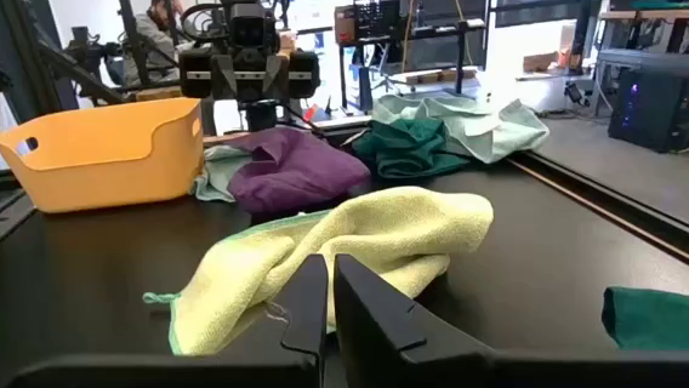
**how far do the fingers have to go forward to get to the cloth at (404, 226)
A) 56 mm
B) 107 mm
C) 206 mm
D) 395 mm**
C

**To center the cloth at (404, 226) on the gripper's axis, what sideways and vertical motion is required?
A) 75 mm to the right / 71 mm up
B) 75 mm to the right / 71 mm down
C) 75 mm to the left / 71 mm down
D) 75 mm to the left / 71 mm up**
B

